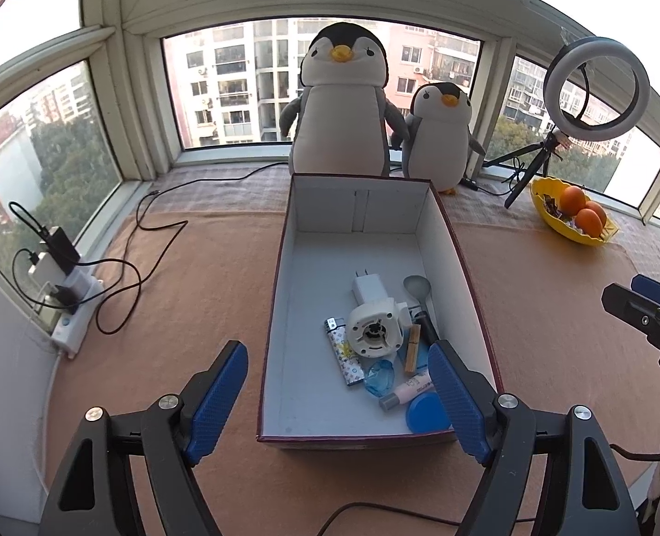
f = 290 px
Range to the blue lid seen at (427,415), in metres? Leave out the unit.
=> 0.249
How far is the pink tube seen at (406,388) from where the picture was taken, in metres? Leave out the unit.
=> 0.263
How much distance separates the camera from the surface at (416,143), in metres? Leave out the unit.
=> 0.454
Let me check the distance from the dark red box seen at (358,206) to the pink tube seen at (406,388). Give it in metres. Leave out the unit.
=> 0.252
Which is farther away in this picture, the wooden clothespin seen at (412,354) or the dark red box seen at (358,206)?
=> dark red box
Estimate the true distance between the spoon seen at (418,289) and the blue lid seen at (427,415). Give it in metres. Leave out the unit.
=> 0.166
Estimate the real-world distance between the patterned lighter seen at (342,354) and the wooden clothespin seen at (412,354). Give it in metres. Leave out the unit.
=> 0.075
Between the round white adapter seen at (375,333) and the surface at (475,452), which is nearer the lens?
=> surface at (475,452)
